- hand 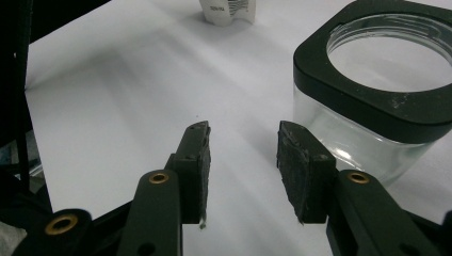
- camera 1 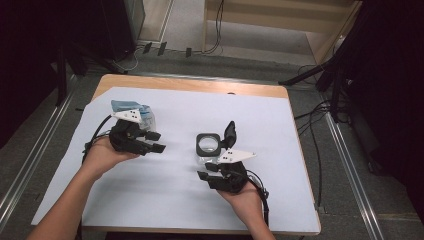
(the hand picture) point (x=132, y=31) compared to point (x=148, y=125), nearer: Point (x=148, y=125)
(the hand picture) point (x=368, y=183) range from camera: 67mm
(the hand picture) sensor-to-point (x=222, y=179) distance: 177mm
